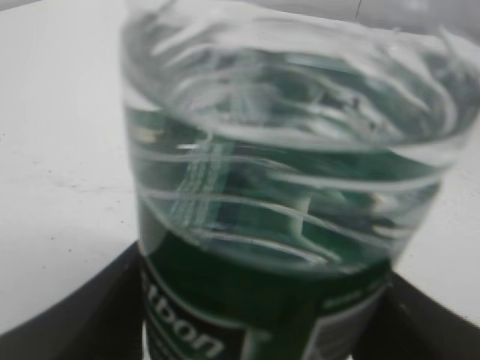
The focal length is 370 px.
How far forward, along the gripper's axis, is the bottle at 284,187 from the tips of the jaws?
That'd be 8.4 centimeters.
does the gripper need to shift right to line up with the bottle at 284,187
yes
